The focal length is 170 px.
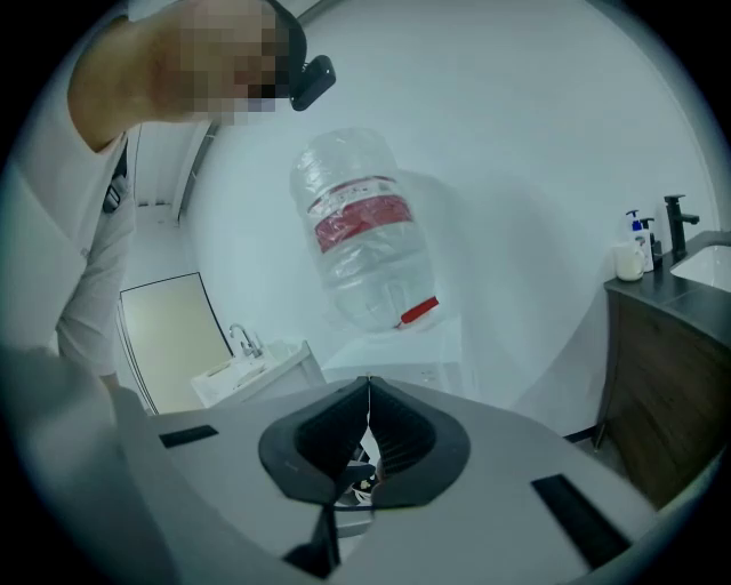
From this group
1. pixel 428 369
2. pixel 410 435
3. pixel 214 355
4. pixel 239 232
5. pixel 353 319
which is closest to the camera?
pixel 410 435

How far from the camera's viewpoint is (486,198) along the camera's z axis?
0.37m

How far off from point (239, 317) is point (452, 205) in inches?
58.37

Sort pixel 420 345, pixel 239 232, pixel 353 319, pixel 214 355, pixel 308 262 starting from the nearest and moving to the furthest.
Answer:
1. pixel 420 345
2. pixel 353 319
3. pixel 308 262
4. pixel 239 232
5. pixel 214 355

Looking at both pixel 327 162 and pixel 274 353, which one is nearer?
pixel 327 162

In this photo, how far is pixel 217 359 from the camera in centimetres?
131.0

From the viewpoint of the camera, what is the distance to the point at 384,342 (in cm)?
33.7

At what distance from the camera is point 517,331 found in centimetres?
40.0

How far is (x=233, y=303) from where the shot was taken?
1145 mm

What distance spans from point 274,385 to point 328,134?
2.759 feet

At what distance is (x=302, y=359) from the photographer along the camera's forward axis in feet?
2.49

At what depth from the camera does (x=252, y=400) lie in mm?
509

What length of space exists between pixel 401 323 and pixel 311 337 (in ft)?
1.92

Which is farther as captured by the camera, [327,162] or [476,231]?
[476,231]

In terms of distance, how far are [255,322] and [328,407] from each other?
1208 mm

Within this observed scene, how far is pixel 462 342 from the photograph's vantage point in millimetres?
258

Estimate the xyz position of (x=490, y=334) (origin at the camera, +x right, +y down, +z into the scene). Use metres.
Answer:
(0.364, 0.127, 0.439)

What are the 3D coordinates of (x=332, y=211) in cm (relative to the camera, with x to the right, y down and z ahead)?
(-6.2, -14.3, 29.3)

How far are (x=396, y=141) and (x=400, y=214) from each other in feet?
1.13

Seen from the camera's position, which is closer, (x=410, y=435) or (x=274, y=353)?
(x=410, y=435)

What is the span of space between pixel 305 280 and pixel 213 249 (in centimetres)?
121.7

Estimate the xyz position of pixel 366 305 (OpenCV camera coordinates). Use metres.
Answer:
(-0.002, 0.027, 0.318)

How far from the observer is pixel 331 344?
730 mm
